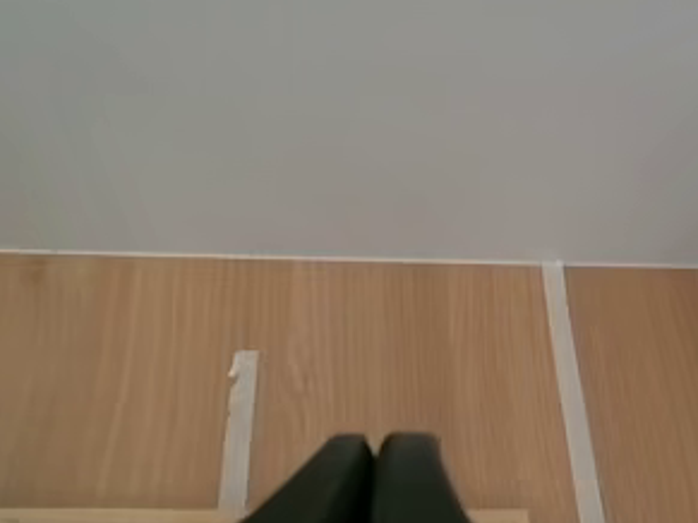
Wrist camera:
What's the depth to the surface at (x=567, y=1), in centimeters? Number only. 36.3
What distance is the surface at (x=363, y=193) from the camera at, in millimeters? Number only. 470
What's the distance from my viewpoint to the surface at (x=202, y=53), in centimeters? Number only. 39.5
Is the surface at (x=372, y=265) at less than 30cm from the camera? no
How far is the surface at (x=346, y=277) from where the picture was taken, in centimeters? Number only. 50.9
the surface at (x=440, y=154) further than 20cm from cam yes
